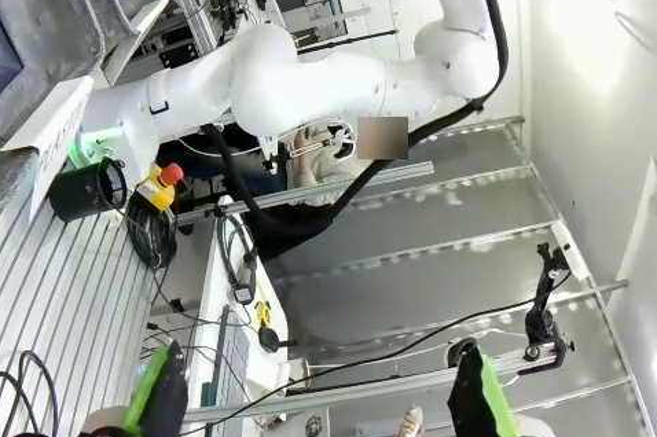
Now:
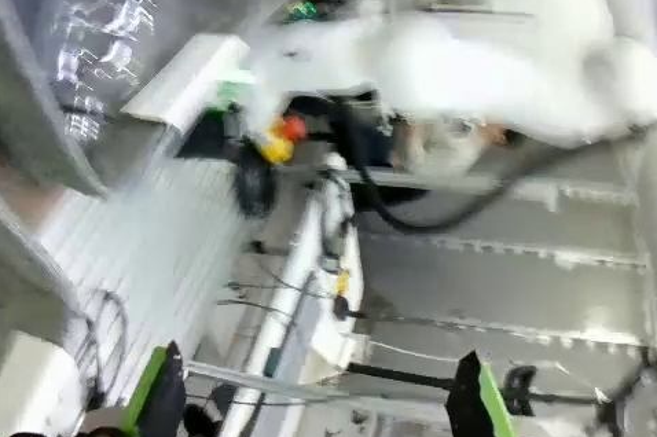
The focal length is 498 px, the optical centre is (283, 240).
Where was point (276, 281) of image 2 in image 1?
[193, 320]
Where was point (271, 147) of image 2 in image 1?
[154, 195]
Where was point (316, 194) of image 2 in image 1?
[214, 235]
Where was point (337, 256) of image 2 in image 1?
[247, 286]
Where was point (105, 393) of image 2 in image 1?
out of view
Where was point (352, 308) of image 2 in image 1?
[282, 339]
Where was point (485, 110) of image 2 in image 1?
[333, 98]
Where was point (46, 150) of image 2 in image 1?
out of view
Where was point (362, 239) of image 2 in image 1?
[282, 284]
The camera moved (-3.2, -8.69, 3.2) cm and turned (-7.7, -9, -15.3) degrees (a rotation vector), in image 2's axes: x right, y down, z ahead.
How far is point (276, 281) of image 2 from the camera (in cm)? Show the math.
In image 1: (193, 320)
Lens distortion: small
Without the rotation = (193, 320) rotated by (7.7, 9, 15.3) degrees = (263, 237)
Disparity in y = 237 - 281 = -44 px
Pixels from centre = 237 - 240 = -3 px
Depth = (focal length · move down - pixels from centre · move ahead) / disparity = (498 · (-8.69) - (-3) · 3.2) / (-44) = (-4327.62 - (-9.6)) / (-44) = -4318.02 / (-44) = 98.1 cm
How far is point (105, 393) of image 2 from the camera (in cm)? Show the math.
In image 1: out of view, so can't triangulate
Depth by eye ≈ 63.8 cm
